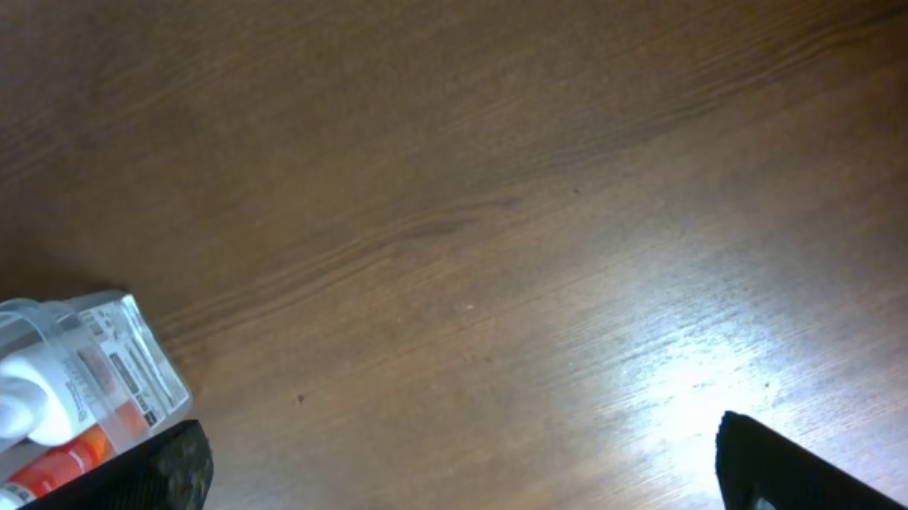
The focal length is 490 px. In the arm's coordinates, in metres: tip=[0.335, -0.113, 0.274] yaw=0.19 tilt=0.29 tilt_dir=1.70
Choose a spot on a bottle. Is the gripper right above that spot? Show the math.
Bottle: pixel (73, 459)
Where the gripper would land: (439, 261)
Offset right in the picture: about -0.229 m
Offset up in the picture: about -0.115 m
Picture right, in the arm's axes = (cos(yaw), sin(yaw)) = (cos(0.19), sin(0.19)) = (0.982, 0.189)
Picture up, in the arm's axes = (-sin(yaw), cos(yaw)) = (-0.189, 0.982)
Move = offset right * picture right + offset up * picture up = -0.229 * (0.982, 0.189) + (-0.115) * (-0.189, 0.982) = (-0.203, -0.156) m
New position = tip + move = (0.335, -0.113) + (-0.203, -0.156) = (0.132, -0.269) m
Distance to move = sqrt((-0.203)^2 + (-0.156)^2) = 0.256 m
Lined up (within 0.02 m)? 0.256 >= 0.02, so no
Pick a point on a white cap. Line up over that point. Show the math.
White cap: pixel (5, 415)
Where the gripper would land: (439, 261)
Offset right in the picture: about -0.242 m
Offset up in the picture: about -0.074 m
Picture right, in the arm's axes = (cos(yaw), sin(yaw)) = (cos(0.19), sin(0.19)) = (0.982, 0.189)
Picture up, in the arm's axes = (-sin(yaw), cos(yaw)) = (-0.189, 0.982)
Move = offset right * picture right + offset up * picture up = -0.242 * (0.982, 0.189) + (-0.074) * (-0.189, 0.982) = (-0.224, -0.118) m
New position = tip + move = (0.335, -0.113) + (-0.224, -0.118) = (0.111, -0.231) m
Distance to move = sqrt((-0.224)^2 + (-0.118)^2) = 0.253 m
Lined up before the move (within 0.02 m)? 0.253 >= 0.02, so no
